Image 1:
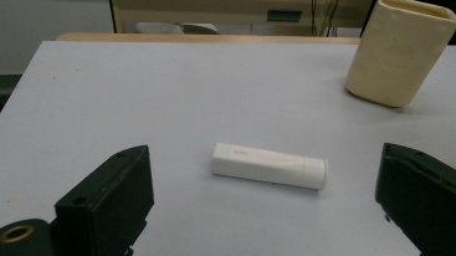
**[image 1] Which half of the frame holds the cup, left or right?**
right

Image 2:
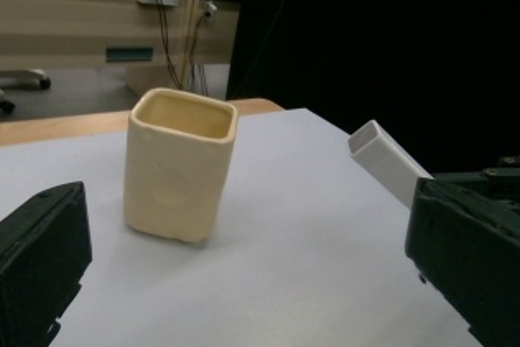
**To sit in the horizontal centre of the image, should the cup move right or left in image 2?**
right

